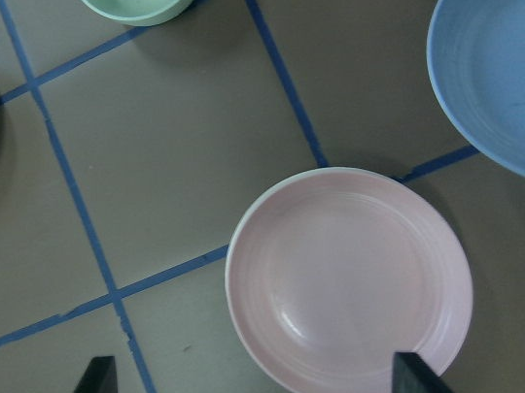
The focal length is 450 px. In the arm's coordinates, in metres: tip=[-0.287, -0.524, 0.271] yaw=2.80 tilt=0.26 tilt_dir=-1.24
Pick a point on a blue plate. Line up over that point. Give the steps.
Blue plate: pixel (476, 36)
Where the gripper would land: (280, 287)
Error right in the picture ≈ 0.179 m
Error up in the picture ≈ 0.219 m
Picture right, in the arm's axes = (cos(yaw), sin(yaw)) = (cos(2.80), sin(2.80)) = (-0.942, 0.335)
Picture up, in the arm's axes = (-sin(yaw), cos(yaw)) = (-0.335, -0.942)
Move = error right · picture right + error up · picture up = 0.179 · (-0.942, 0.335) + 0.219 · (-0.335, -0.942) = (-0.242, -0.146) m
New position = tip + move = (-0.287, -0.524) + (-0.242, -0.146) = (-0.529, -0.670) m
Distance to move = √((-0.242)² + (-0.146)²) = 0.283 m
Lined up before the move (within 0.02 m)? 0.283 ≥ 0.02, so no
